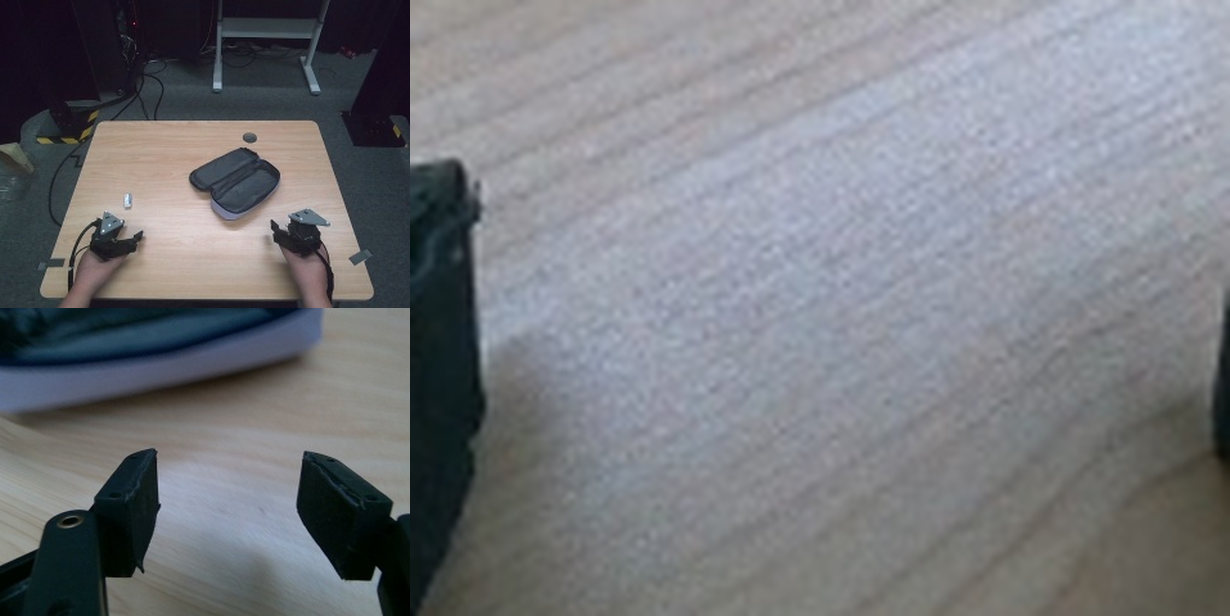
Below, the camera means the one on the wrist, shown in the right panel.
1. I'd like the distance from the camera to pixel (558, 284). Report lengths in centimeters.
11.2 cm
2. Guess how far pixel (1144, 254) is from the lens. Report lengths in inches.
4.6 in
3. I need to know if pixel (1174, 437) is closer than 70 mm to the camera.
no
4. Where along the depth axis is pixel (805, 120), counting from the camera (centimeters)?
12.1 cm
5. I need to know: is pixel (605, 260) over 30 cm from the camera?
no
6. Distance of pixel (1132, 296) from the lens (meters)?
0.115 m
